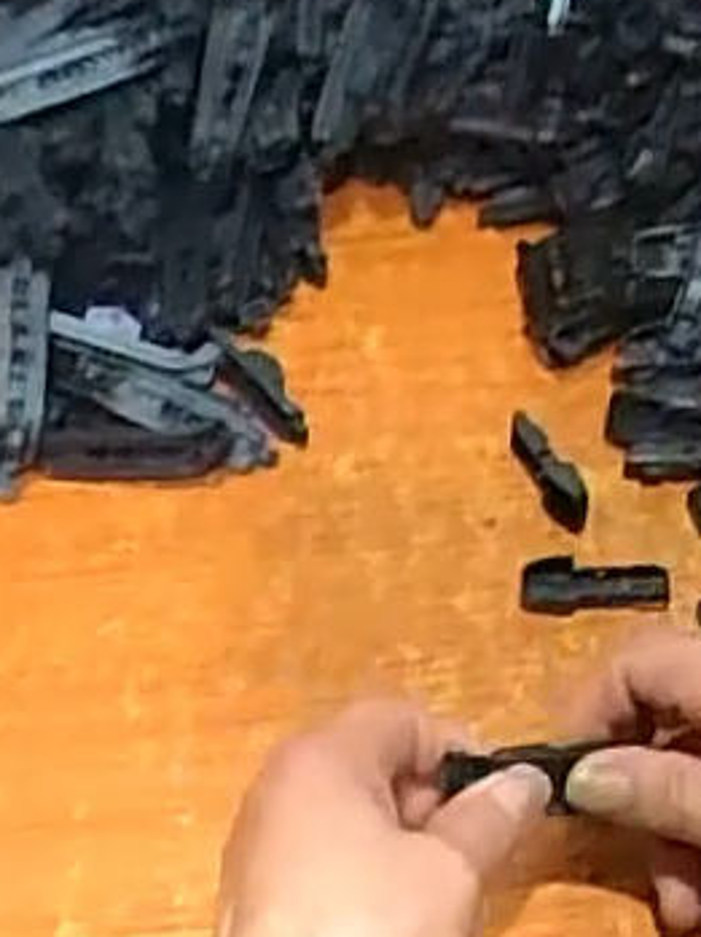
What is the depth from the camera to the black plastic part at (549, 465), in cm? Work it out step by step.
Opposite edges: (517, 411), (583, 530)
Real size parallel to the image plane ≈ 4.9 cm
Size in the image = √((583 − 517)² + (530 − 411)²) = 136 px
Focal length ≈ 1610 px
Depth = focal length × real size ÷ size in the image = 1610 × 4.9 ÷ 136 = 58.0 cm
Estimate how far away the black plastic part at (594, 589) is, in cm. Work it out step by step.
Opposite edges: (519, 585), (670, 585)
Real size parallel to the image plane ≈ 5.3 cm
Size in the image = 670 − 519 = 151 px
Depth = focal length × real size ÷ size in the image = 1610 × 5.3 ÷ 151 = 56.5 cm
